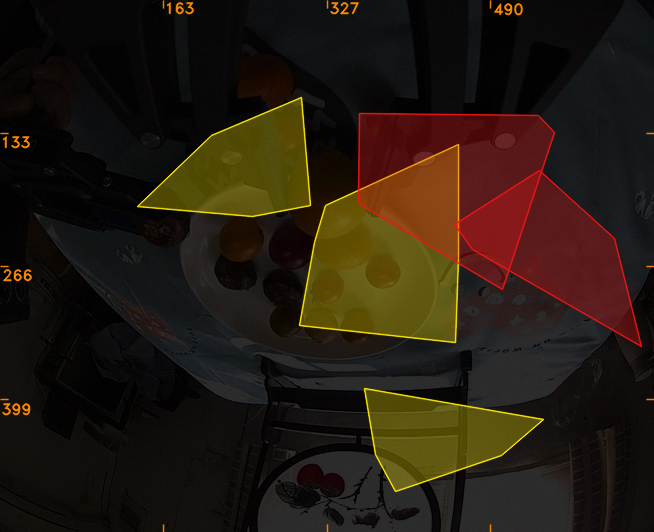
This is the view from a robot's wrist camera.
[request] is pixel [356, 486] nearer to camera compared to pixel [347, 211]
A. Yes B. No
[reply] B
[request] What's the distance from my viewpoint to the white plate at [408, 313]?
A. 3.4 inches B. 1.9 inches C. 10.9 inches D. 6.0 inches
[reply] C
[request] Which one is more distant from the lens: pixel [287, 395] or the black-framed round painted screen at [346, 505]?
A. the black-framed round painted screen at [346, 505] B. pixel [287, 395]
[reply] B
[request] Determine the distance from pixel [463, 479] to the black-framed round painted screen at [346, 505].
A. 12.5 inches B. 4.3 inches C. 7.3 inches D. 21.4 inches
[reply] C
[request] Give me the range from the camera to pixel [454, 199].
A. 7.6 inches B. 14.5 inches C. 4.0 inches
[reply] A
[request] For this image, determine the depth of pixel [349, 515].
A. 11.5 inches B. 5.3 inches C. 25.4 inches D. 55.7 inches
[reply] A
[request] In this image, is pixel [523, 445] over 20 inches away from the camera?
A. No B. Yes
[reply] B
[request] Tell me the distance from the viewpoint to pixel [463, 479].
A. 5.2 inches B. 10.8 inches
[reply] B
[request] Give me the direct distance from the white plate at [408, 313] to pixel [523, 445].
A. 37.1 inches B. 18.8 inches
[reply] A
